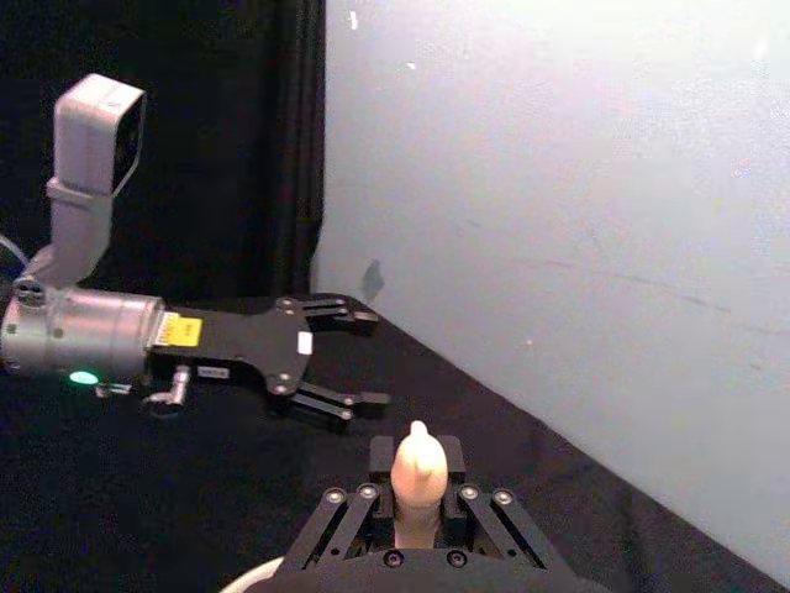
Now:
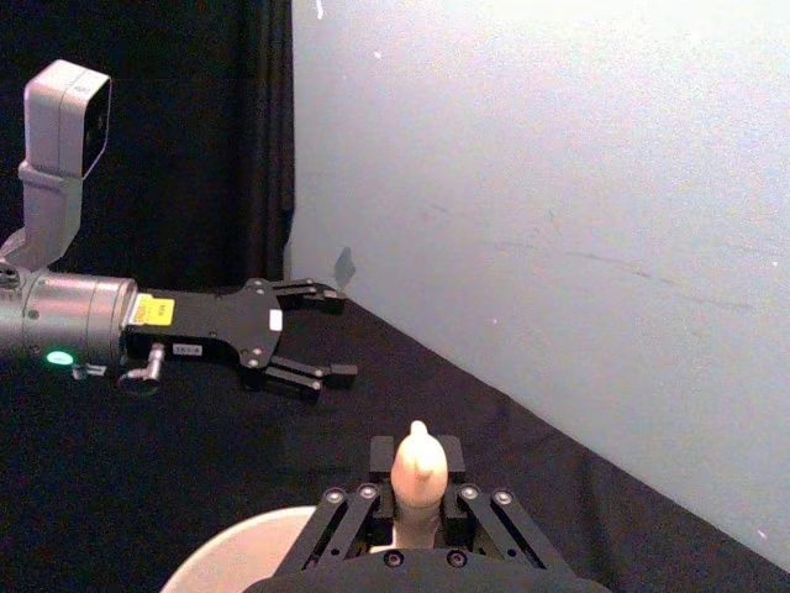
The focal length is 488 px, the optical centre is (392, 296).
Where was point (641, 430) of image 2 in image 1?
[689, 467]
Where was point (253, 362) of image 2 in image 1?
[280, 388]
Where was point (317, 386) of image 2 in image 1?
[347, 415]
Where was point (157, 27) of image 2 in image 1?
[192, 39]
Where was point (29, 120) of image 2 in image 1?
[59, 136]
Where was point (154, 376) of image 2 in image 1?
[179, 400]
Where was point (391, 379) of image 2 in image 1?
[420, 400]
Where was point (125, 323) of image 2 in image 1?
[150, 343]
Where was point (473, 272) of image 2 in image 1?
[507, 290]
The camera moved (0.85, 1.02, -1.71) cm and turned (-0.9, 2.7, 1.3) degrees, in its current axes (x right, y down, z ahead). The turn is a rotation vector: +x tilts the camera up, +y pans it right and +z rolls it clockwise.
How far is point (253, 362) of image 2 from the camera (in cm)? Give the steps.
Match in image 1: (280, 388)
Lens distortion: small
With the camera's turn undone = (280, 388) rotated by (0.9, -2.7, -1.3) degrees = (258, 384)
Shift in y = 384 − 362 = 22 px
Pixels from centre = 384 − 296 = 88 px
Depth = (focal length × move down − pixels from centre × move ahead) / shift = (488 × 1.02 − 88 × (-1.71)) / 22 = (497.76 − (-150.48)) / 22 = 648.24 / 22 = 29.5 cm
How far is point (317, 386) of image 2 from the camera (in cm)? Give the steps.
Match in image 1: (347, 415)
Lens distortion: small
With the camera's turn undone = (347, 415) rotated by (0.9, -2.7, -1.3) degrees = (327, 409)
Shift in y = 409 − 386 = 23 px
Pixels from centre = 409 − 296 = 113 px
Depth = (focal length × move down − pixels from centre × move ahead) / shift = (488 × 1.02 − 113 × (-1.71)) / 23 = (497.76 − (-193.23)) / 23 = 690.99 / 23 = 30.0 cm
